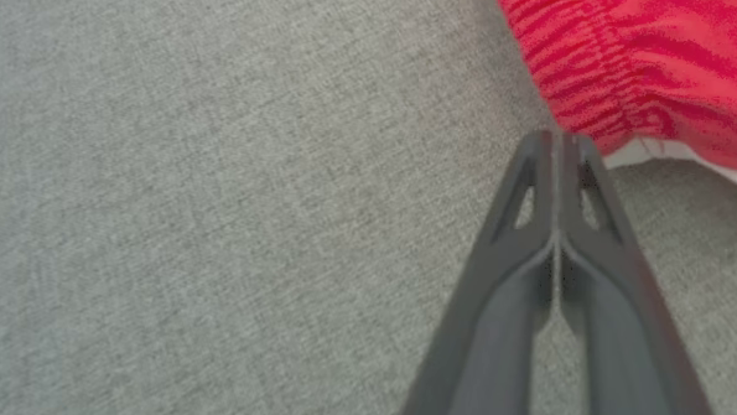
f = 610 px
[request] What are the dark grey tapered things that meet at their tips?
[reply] Gripper fingers
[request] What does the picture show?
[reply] A dark two-fingered gripper points toward the gathered edge of a red fabric item on a grey woven surface.
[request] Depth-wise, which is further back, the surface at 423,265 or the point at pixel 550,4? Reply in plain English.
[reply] I think the surface at 423,265.
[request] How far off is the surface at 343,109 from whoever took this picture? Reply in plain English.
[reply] Approximately 0.170m.
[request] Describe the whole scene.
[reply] A plain grey woven surface fills most of the view. A bright red piece of fabric with a gathered edge and a bit of white beneath it lies in the top right corner. The dark grey fingers of a gripper reach up from the bottom right, their tips close together near the red fabric.
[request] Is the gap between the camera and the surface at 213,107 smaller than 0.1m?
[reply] No.
